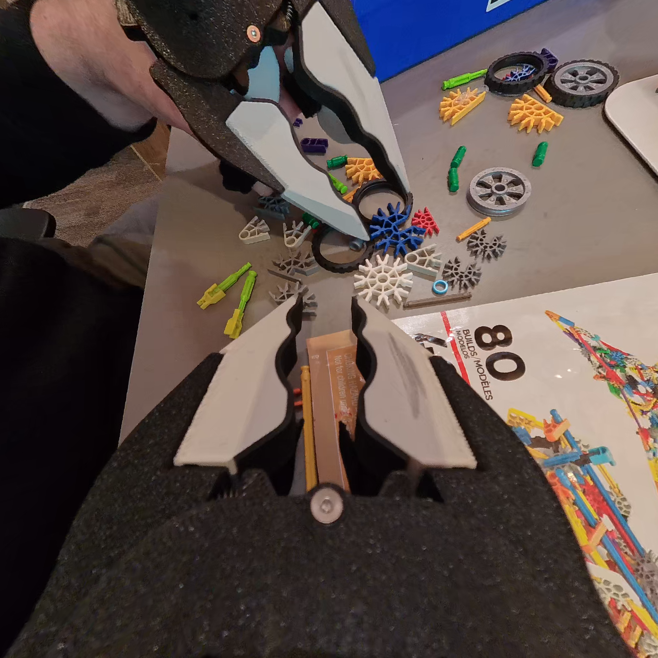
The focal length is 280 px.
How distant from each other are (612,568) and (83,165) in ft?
1.352

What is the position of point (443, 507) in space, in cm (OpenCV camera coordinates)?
(2.1, 3.3, 5.1)

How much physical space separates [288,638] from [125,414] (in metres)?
0.194

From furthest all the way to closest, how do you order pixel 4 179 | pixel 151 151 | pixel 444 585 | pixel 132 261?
pixel 151 151
pixel 132 261
pixel 4 179
pixel 444 585

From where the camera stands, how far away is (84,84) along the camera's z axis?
0.578 ft

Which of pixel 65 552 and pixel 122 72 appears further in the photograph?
pixel 122 72

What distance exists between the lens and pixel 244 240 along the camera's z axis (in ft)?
0.694

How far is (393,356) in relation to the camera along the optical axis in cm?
9.4

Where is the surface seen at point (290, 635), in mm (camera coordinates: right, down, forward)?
(-5, 42, 38)

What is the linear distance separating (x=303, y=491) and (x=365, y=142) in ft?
0.667

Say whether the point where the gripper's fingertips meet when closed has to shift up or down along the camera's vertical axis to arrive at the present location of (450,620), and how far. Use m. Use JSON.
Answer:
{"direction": "down", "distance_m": 0.056}

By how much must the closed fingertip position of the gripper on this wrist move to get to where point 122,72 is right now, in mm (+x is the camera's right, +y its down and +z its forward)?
(-119, -132, 5)

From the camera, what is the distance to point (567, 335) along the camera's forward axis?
0.486 ft

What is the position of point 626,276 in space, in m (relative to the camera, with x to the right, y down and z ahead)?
(0.173, -0.030, 0.160)

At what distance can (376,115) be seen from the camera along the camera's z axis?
15.5cm

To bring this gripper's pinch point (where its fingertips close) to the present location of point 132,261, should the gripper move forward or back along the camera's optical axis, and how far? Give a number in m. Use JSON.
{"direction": "forward", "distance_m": 0.200}

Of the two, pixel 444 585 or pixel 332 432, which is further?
pixel 332 432

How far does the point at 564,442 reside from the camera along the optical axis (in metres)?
0.131

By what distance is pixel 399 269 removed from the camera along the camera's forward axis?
0.592ft

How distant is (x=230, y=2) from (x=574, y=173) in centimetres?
22.6

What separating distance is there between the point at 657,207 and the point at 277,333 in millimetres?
246

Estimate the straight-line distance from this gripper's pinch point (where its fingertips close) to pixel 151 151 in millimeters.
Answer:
768

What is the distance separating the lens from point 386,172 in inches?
6.88

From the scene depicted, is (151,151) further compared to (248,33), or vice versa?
(151,151)

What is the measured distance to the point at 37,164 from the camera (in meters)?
0.213

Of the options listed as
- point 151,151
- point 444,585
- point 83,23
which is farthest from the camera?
point 151,151

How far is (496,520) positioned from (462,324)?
0.119 m
